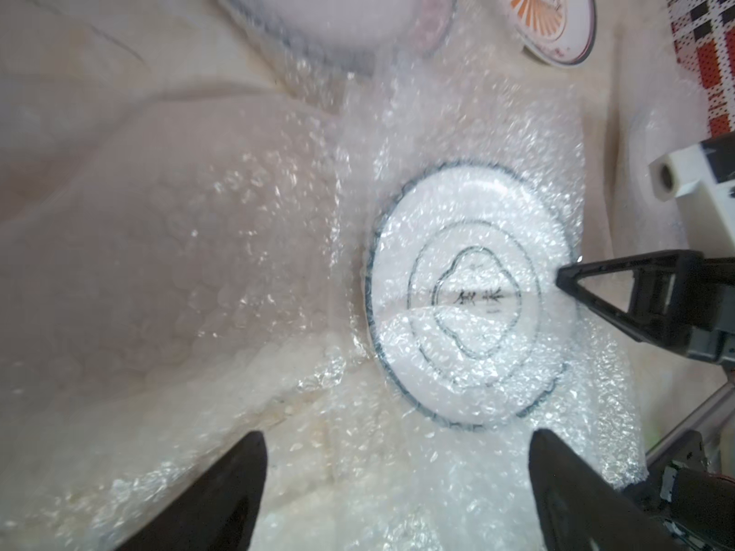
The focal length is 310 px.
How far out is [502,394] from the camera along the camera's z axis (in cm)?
23.7

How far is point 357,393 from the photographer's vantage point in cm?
20.2

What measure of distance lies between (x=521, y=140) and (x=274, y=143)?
204 mm

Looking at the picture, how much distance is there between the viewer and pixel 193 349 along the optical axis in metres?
0.174

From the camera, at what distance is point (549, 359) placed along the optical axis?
24.9 cm

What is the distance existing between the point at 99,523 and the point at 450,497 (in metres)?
0.199

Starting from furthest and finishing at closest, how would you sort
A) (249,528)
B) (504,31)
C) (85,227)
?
(504,31), (85,227), (249,528)

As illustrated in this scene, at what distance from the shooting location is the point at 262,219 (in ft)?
0.624

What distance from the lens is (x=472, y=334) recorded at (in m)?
0.230

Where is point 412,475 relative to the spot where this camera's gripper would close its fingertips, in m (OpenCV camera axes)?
(0.023, 0.079, 0.117)

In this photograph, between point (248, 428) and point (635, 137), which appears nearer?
point (248, 428)

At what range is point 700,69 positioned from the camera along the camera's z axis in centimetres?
46.2

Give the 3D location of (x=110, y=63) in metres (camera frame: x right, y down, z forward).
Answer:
(-0.131, -0.103, 0.172)

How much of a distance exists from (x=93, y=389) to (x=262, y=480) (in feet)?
0.379

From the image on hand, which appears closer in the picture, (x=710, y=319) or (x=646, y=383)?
(x=710, y=319)

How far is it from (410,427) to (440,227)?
0.441 feet

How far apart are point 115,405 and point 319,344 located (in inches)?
3.92

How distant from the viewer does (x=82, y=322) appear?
0.160m

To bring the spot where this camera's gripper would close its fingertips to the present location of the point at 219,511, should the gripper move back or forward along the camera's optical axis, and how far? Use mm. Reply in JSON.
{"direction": "back", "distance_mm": 20}

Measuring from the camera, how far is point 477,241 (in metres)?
0.235

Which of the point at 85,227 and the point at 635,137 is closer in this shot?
the point at 85,227

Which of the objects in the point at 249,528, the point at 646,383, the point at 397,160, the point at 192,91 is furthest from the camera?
the point at 646,383

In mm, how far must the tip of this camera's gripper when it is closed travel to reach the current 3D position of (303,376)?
108

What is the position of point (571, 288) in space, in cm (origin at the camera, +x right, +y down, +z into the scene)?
(16.5, 1.0, 23.5)

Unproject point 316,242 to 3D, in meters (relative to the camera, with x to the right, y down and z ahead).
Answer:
(-0.031, -0.020, 0.200)

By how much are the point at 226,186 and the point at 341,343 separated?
0.361ft

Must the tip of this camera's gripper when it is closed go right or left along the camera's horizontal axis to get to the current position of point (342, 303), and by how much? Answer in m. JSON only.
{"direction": "left", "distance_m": 0.025}
